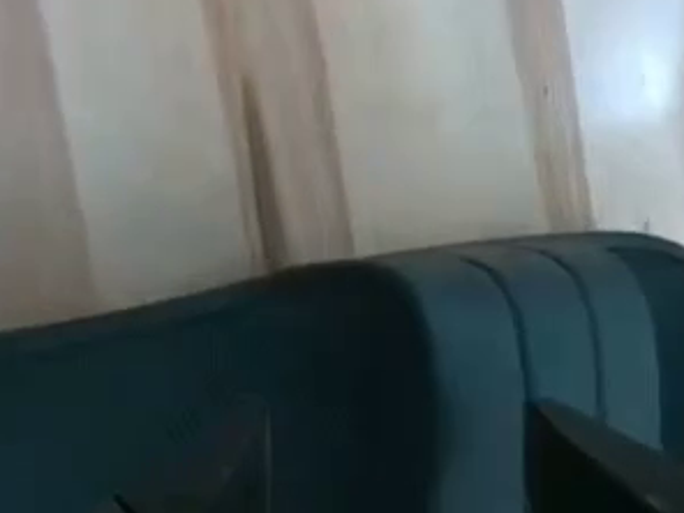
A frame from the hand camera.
more distant of point (678, 428) / point (186, 500) = point (678, 428)
distance from point (137, 414) to point (516, 467) (metres) = 0.07
point (509, 320) depth value (metres) = 0.13
point (516, 467) distance to camera (metres) = 0.14
straight-line distance point (509, 320) to point (678, 428) (metres) = 0.08
sensor-to-point (444, 495) distance (metres) = 0.13
point (137, 414) distance from viewpoint (metres) = 0.14
